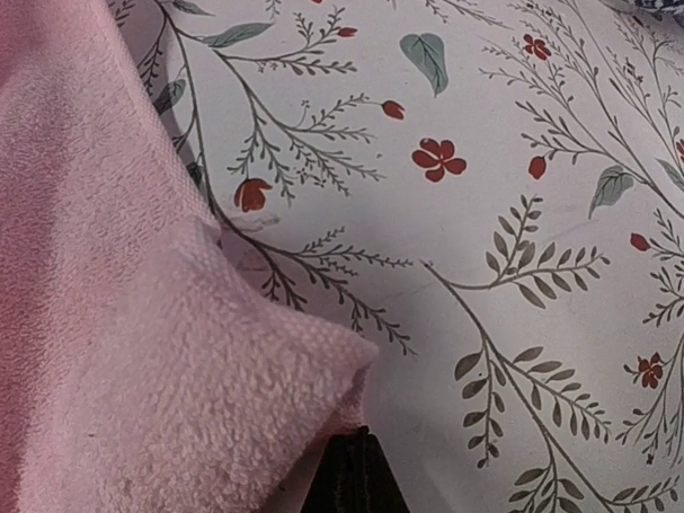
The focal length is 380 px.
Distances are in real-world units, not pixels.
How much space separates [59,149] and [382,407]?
0.453 ft

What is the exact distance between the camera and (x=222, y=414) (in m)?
0.09

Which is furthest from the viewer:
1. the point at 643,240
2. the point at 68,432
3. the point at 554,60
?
the point at 554,60

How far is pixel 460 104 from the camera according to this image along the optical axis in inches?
4.92

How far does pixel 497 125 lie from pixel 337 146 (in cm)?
5.8

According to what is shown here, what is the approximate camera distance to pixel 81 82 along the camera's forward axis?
0.12 meters

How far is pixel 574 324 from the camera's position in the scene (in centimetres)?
10.6

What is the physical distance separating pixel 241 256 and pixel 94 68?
106 millimetres

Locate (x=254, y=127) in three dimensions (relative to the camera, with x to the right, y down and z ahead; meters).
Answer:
(-0.029, -0.043, 0.121)

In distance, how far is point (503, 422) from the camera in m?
0.10

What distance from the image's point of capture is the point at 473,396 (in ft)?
0.33

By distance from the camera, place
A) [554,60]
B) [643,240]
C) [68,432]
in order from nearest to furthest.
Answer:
1. [68,432]
2. [643,240]
3. [554,60]

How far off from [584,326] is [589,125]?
0.264ft

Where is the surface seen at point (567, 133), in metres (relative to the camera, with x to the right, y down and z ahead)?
(0.086, -0.047, 0.124)

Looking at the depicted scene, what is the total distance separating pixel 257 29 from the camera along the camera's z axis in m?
0.13

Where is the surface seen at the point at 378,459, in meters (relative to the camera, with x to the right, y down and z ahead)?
(0.008, 0.045, 0.078)

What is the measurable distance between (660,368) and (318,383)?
0.12 m

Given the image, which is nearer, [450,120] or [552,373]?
[552,373]

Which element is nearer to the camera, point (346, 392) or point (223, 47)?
point (346, 392)

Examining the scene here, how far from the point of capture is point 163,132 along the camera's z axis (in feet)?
0.38

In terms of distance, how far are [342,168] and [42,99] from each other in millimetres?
127

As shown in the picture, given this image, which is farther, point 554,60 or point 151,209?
point 554,60

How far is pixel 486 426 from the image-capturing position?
9.8cm
